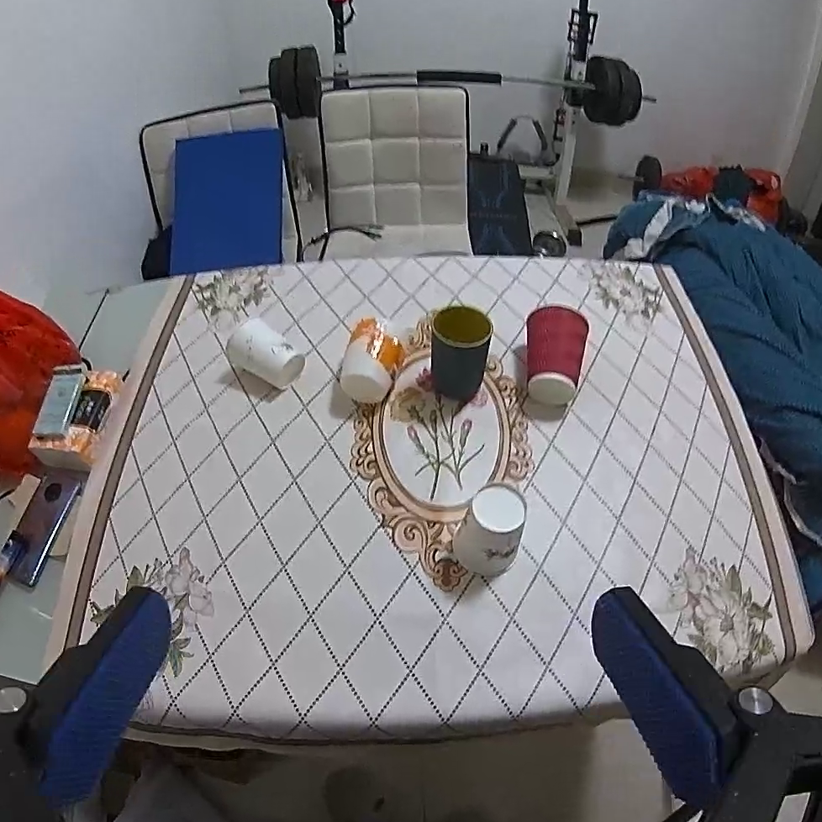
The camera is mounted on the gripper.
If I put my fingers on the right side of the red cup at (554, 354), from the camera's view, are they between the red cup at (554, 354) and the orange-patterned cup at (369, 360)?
No
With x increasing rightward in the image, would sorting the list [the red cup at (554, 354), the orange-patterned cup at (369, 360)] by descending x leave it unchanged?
Yes
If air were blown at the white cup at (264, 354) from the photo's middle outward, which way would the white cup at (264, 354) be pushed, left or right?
Left
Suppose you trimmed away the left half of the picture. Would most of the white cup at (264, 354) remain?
No
